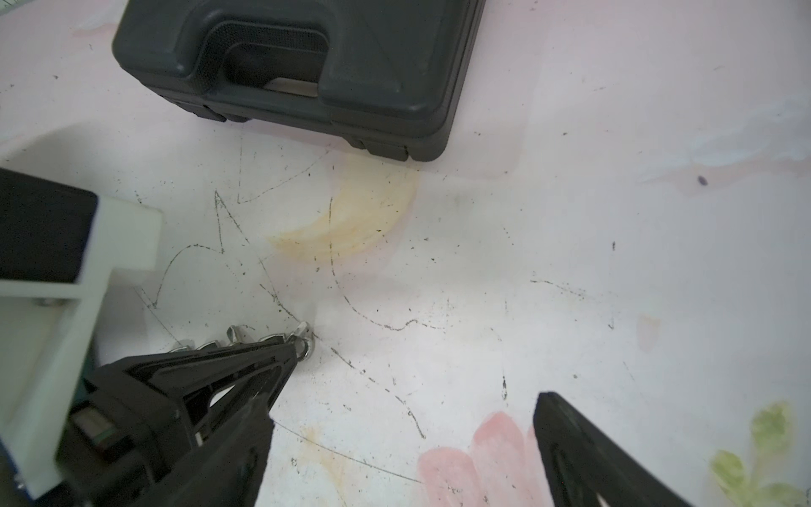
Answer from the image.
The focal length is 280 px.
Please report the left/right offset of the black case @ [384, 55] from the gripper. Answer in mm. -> Left: 10 mm.
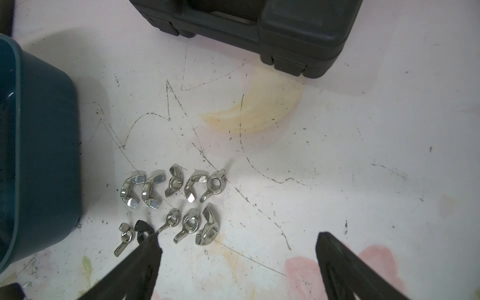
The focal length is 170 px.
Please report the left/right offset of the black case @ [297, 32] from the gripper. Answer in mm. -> Right: 45 mm.
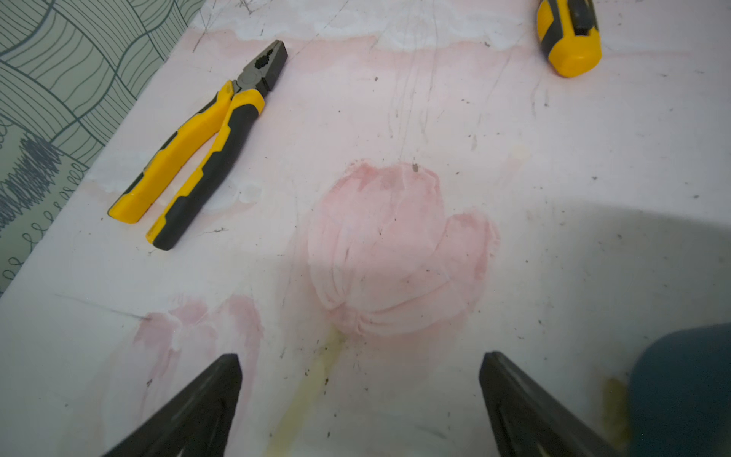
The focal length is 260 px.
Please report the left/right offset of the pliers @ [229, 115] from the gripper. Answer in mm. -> Left: 97 mm.
